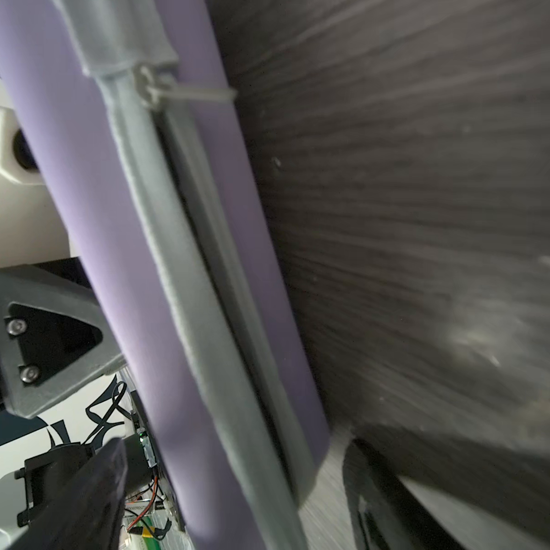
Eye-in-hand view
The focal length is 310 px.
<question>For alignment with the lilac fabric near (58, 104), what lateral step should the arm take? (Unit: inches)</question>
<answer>1.5 inches to the left</answer>
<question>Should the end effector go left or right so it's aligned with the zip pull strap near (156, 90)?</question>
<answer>left</answer>
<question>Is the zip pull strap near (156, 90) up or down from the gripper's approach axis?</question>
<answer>up</answer>
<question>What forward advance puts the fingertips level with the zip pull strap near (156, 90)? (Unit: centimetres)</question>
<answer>0.9 centimetres</answer>
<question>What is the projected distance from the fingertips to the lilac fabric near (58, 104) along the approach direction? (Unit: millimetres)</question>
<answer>8 millimetres</answer>
